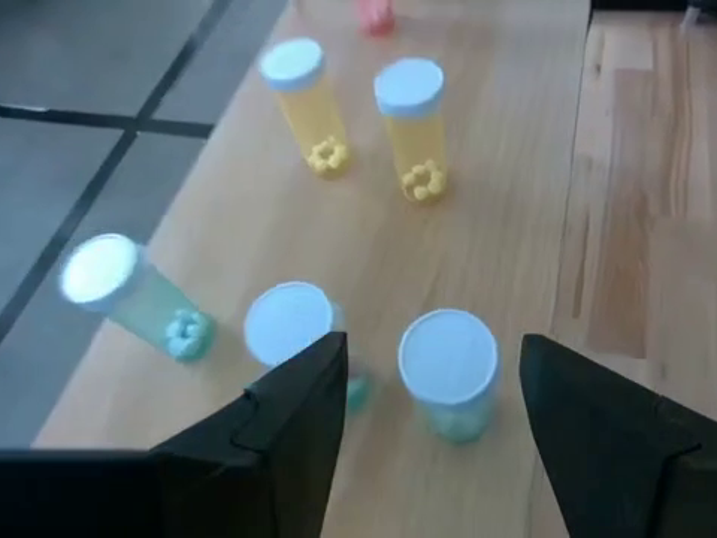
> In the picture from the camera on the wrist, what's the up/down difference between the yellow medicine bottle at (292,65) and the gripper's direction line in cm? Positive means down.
-6.8
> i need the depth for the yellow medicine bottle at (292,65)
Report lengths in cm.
19.8
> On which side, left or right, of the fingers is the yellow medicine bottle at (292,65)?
left
